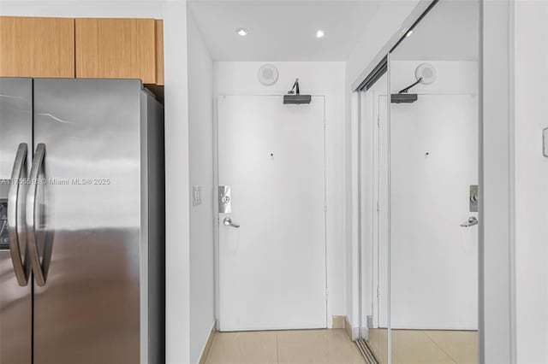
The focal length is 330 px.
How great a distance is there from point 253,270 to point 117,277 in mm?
1521

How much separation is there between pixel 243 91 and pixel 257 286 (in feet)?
5.91

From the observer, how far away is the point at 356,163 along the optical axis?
2777 millimetres

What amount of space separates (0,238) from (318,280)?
7.75ft

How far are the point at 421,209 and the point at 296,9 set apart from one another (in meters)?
1.47

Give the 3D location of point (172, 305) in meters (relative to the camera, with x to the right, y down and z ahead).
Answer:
(-0.61, 0.74, 1.96)

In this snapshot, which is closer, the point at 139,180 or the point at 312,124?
the point at 139,180

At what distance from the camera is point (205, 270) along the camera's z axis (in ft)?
8.39

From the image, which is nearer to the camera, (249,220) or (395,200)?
(395,200)

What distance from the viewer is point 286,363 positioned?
2.44 meters

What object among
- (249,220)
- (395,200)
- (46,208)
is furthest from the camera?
(249,220)

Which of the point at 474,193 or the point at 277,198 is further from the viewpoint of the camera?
the point at 277,198

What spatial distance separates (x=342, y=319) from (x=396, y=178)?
1720 mm

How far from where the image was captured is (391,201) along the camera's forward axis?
1961 mm

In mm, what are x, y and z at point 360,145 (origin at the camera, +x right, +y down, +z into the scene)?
(729, -305, 2748)

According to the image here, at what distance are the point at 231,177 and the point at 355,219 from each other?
1.16 metres

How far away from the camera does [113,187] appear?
1655 millimetres

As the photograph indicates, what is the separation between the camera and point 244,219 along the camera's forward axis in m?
3.01

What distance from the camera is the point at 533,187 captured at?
95 centimetres

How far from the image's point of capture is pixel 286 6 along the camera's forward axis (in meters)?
2.08

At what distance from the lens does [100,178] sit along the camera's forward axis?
1648mm

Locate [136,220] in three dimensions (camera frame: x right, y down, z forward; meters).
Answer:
(-0.70, 0.20, 1.66)

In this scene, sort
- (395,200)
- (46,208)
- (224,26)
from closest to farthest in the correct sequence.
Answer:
(46,208) → (395,200) → (224,26)
